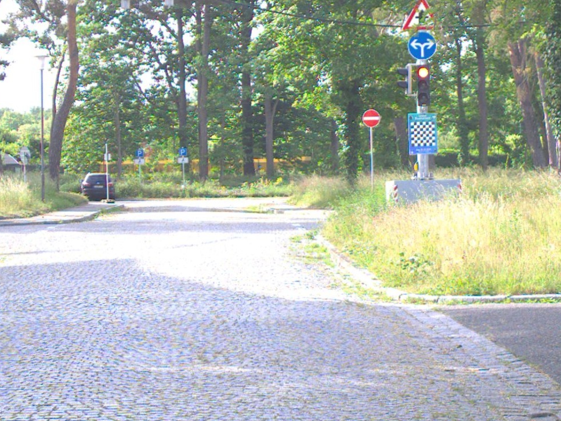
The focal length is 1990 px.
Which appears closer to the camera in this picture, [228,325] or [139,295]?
[228,325]

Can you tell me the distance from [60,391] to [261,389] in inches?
53.9

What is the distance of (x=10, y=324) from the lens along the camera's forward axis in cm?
1940

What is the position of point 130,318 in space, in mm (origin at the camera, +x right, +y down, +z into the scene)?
(-1487, 1065, 19675)

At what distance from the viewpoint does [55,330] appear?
18.6m

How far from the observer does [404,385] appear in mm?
14108

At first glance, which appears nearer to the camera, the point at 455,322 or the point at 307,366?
the point at 307,366

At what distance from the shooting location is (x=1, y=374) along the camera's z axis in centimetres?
1462

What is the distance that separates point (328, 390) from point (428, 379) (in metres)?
1.21

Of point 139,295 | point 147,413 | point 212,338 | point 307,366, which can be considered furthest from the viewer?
point 139,295

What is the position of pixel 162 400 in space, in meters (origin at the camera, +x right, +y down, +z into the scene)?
(-0.76, 1.22, 12.88)

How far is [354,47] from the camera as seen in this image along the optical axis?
225ft

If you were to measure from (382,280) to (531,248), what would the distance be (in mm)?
2069

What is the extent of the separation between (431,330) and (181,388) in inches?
235

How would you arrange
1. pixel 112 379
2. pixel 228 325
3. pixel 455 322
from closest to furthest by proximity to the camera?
pixel 112 379, pixel 228 325, pixel 455 322

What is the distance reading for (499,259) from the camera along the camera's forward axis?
2363cm

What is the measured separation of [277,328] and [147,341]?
5.57 feet

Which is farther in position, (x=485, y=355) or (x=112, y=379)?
(x=485, y=355)

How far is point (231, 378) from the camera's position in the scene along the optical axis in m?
14.2

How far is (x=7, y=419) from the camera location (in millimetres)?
12003

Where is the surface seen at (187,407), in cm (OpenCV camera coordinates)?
(-58, 123, 1249)

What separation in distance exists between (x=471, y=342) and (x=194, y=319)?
3062 millimetres

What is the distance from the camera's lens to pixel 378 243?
30.8 meters
